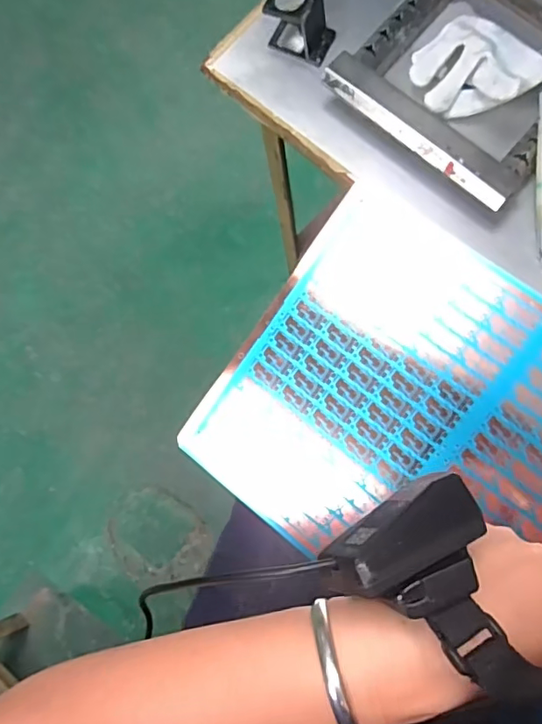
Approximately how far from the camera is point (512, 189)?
45.8cm

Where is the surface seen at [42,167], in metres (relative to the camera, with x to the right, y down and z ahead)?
(-0.456, -0.386, 1.126)

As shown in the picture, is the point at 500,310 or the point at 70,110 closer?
the point at 500,310

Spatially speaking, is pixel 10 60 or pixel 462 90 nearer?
pixel 462 90

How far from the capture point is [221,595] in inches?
16.32

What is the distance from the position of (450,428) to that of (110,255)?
0.873 metres

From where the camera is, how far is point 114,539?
3.128 feet

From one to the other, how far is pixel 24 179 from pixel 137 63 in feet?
1.047

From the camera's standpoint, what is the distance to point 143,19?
1.107m

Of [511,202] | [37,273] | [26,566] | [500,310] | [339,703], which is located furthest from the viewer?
[37,273]

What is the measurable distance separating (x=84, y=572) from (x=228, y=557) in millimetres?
606

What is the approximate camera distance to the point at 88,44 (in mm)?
1136

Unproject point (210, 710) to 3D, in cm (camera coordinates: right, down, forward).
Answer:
(-2.6, 14.9, 22.4)

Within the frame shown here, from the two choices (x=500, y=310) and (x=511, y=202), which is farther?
(x=511, y=202)

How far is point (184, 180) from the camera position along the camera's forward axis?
3.582 feet

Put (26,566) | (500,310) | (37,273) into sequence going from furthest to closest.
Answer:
1. (37,273)
2. (26,566)
3. (500,310)

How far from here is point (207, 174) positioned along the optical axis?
1081 millimetres

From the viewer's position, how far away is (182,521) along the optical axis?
37.47 inches

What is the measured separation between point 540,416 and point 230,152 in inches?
34.75

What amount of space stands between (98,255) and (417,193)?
76.2cm

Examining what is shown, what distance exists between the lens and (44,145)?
1128mm

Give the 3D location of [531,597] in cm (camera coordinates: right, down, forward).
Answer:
(11.7, 10.6, 23.1)

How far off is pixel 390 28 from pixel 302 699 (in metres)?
0.537
